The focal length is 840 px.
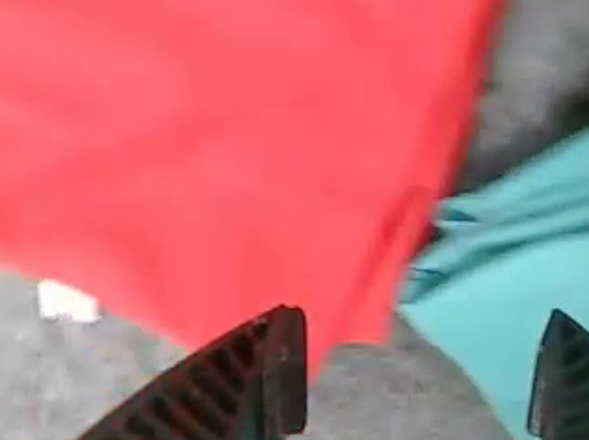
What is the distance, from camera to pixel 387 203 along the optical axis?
214 millimetres

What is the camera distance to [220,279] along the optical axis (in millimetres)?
229

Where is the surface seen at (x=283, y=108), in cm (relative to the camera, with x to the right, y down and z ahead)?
(-0.3, -2.7, 20.6)

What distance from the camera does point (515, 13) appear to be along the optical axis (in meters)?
0.192

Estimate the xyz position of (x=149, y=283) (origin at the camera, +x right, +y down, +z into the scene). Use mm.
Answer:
(-39, 17, 230)

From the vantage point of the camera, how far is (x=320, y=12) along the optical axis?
0.195m

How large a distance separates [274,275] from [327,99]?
0.170ft

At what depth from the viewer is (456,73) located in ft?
0.652

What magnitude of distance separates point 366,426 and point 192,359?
13.8cm

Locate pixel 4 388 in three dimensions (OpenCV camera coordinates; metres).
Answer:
(-0.084, 0.049, 0.252)

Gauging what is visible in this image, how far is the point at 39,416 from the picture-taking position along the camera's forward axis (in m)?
0.256

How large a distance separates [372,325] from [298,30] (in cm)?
8.4

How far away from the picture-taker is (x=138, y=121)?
21.0 centimetres

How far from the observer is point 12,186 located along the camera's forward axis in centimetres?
22.1

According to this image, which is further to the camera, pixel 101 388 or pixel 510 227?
pixel 101 388

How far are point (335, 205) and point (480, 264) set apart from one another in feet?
0.154

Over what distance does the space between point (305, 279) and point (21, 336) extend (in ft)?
0.271

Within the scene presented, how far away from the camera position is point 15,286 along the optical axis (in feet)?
0.772

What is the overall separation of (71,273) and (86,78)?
0.055 m

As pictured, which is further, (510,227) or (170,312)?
(170,312)

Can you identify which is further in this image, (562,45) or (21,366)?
(21,366)
